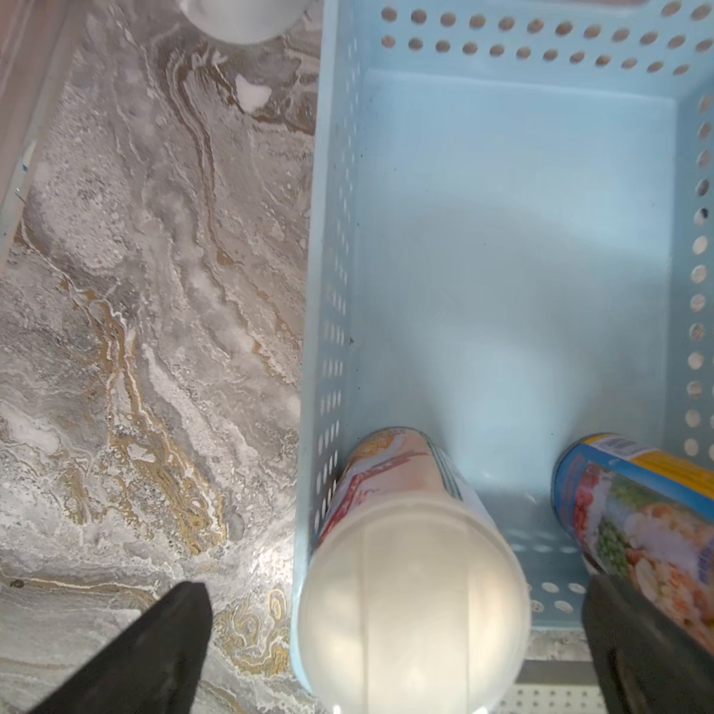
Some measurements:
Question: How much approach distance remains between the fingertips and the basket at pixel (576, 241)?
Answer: approximately 7.1 in

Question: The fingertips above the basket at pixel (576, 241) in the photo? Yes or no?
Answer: no

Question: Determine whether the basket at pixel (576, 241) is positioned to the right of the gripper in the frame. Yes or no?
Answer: yes

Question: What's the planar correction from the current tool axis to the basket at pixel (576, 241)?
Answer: right: 4.2 in; up: 1.6 in

